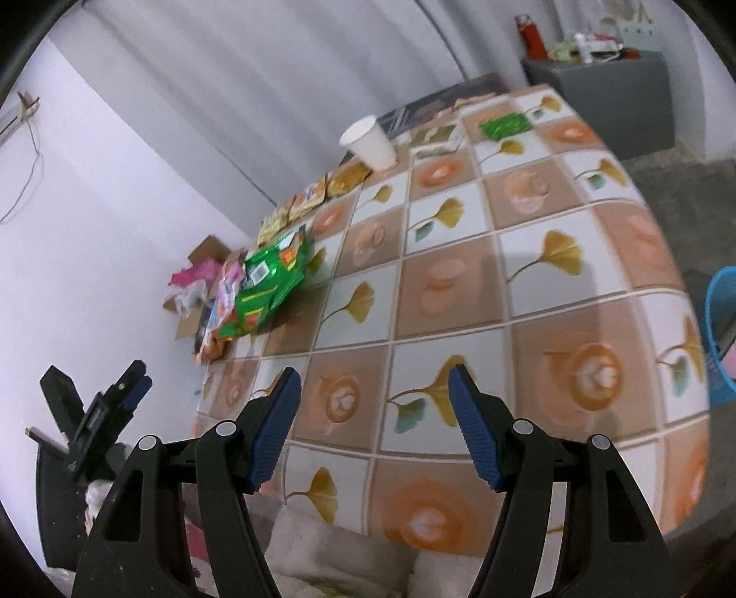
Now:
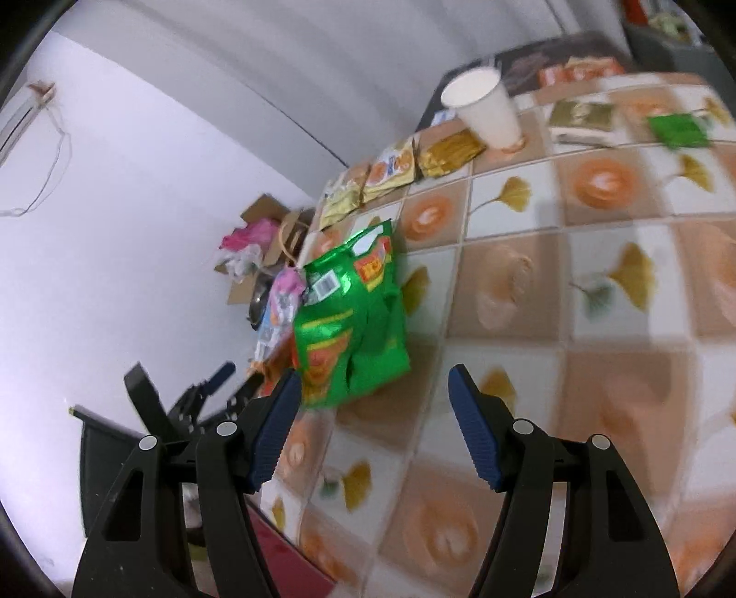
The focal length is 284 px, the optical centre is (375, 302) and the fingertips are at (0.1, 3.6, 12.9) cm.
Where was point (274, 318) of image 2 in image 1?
[220, 308]
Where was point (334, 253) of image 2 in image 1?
[266, 251]
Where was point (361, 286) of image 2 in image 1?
[284, 268]
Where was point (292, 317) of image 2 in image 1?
[234, 299]
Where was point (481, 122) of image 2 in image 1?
[364, 152]
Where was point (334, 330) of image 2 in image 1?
[264, 300]
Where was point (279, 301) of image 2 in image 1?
[225, 288]
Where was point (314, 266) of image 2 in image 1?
[251, 261]
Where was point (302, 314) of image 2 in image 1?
[241, 295]
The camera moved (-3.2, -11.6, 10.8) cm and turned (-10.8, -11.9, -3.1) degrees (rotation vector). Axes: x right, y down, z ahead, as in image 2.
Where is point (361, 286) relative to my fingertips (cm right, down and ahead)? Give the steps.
Same point in image 1: (284, 268)
Lens distortion: small
Corrected for the turn = (284, 268) rotated by (10.8, 11.9, 3.1) degrees = (347, 211)
Disparity in y = 211 − 286 = -75 px
Pixels from centre = 211 − 302 = -91 px
Depth = (focal length × move down − pixels from centre × move ahead) / disparity = (284 × (-11.6) − (-91) × 10.8) / (-75) = (-3294.4 − (-982.8)) / (-75) = -2311.6 / (-75) = 30.8 cm
Right of the camera = (x − centre x) × depth / focal length = (361 − 375) × 30.8 / 284 = -1.5 cm
Down from the camera = (y − centre y) × depth / focal length = (286 − 302) × 30.8 / 284 = -1.7 cm
Offset = (right, down, depth) − fingertips = (-1.5, -1.7, 30.8) − (0.1, 3.6, 12.9) = (-1.6, -5.3, 17.9) cm
Between the fingers? no
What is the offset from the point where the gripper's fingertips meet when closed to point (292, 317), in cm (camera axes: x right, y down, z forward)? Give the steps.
Same point in image 1: (234, 299)
Lens distortion: small
Corrected for the turn = (234, 299) rotated by (10.8, 11.9, 3.1) degrees = (301, 241)
Disparity in y = 241 − 317 = -76 px
Pixels from centre = 241 − 302 = -61 px
Depth = (focal length × move down − pixels from centre × move ahead) / disparity = (284 × (-11.6) − (-61) × 10.8) / (-76) = (-3294.4 − (-658.8)) / (-76) = -2635.6 / (-76) = 34.7 cm
Right of the camera ≈ -10.5 cm
Down from the camera ≈ 1.8 cm
Offset = (right, down, depth) − fingertips = (-10.5, 1.8, 34.7) − (0.1, 3.6, 12.9) = (-10.6, -1.8, 21.8) cm
Between the fingers? no
